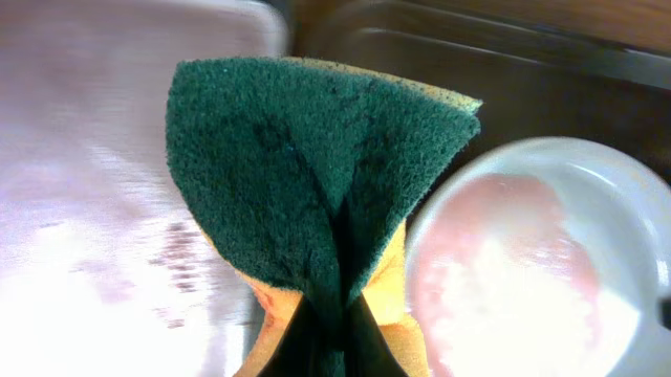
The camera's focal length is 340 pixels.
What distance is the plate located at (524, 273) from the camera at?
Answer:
Somewhere near 20.8cm.
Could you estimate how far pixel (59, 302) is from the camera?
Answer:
The camera is 18.5cm from pixel (59, 302).
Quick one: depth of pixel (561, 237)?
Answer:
I'd say 20.9cm.
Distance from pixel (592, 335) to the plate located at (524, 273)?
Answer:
About 5.9cm apart.
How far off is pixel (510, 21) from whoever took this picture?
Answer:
It's 20.2cm away.
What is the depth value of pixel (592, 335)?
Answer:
About 20.9cm from the camera.
